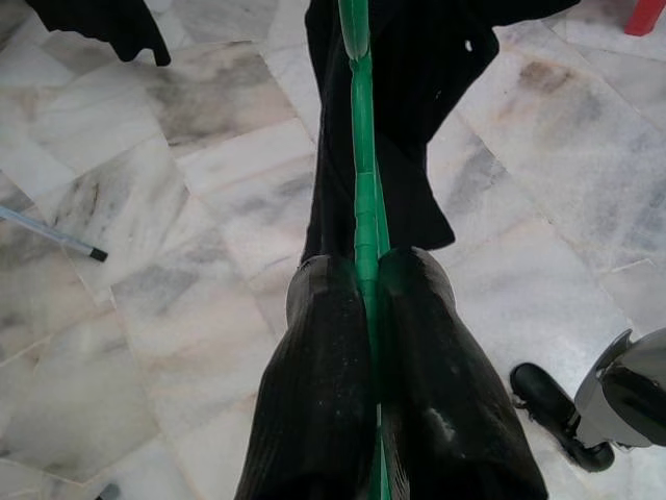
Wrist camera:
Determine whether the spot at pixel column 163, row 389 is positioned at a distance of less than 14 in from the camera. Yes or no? No.
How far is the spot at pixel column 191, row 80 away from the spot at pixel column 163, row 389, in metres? 0.758 m.
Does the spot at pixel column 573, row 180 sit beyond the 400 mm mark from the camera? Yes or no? Yes.
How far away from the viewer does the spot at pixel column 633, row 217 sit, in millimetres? 864 mm.
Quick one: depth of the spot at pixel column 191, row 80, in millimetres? 1090 mm.
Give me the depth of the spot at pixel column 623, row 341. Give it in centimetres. 41.5 cm.
